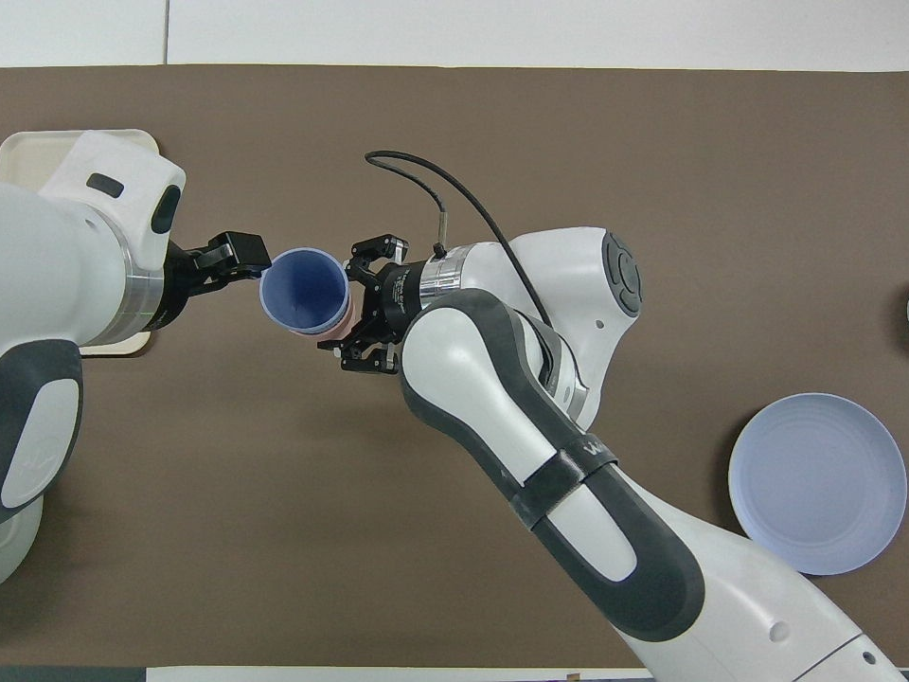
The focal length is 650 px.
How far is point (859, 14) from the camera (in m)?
0.916
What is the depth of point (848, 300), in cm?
86.2
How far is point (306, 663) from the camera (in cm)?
81.4
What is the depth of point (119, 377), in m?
0.848
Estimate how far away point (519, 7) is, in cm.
91.6
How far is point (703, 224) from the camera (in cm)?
87.8
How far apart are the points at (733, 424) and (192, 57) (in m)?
0.886
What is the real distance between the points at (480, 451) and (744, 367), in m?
0.582
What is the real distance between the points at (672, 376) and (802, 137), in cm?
37.9
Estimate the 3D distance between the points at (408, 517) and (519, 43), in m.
0.668
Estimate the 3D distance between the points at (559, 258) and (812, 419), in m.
0.553
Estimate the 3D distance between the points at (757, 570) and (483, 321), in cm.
21.2
